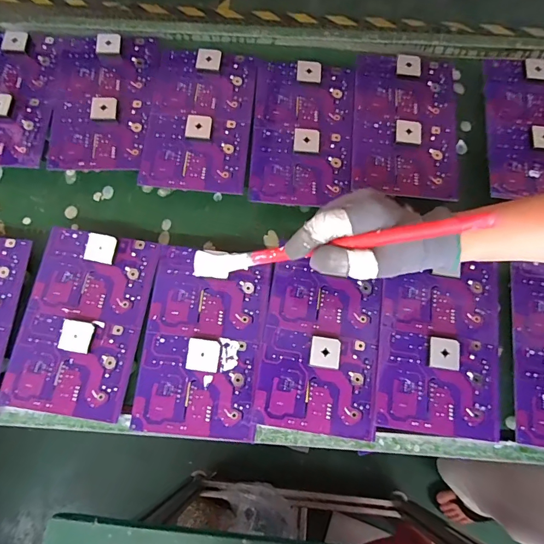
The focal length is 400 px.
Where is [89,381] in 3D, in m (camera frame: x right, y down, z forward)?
(-0.194, 0.116, 0.418)

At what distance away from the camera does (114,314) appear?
43.8 cm

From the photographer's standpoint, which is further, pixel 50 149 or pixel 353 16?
pixel 353 16

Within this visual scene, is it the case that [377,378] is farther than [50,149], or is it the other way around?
[50,149]

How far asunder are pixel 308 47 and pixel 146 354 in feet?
1.53

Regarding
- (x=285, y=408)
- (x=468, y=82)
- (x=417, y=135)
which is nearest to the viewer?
(x=285, y=408)

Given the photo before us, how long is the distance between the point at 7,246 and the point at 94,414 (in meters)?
0.22

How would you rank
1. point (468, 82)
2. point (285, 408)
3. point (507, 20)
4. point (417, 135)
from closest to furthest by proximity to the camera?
point (285, 408), point (417, 135), point (468, 82), point (507, 20)

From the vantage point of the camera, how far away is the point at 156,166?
1.581 ft

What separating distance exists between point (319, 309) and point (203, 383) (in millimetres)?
147

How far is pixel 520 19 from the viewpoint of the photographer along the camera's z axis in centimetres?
167.9

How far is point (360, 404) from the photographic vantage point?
40.7cm

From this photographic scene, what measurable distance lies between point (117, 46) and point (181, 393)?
0.45 m

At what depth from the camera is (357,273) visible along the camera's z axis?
13.76 inches

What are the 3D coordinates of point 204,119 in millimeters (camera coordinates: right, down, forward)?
(-83, -187, 490)

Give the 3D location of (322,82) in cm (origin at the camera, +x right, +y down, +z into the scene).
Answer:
(6.3, -24.0, 50.9)

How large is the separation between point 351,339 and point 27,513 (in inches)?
48.94

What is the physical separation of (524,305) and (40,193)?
0.59 m

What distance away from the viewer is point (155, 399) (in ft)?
1.33

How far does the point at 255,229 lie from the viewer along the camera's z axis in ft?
1.61

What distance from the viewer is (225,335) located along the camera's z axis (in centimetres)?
42.7

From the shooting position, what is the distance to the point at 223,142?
493mm

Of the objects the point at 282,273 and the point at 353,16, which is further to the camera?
the point at 353,16
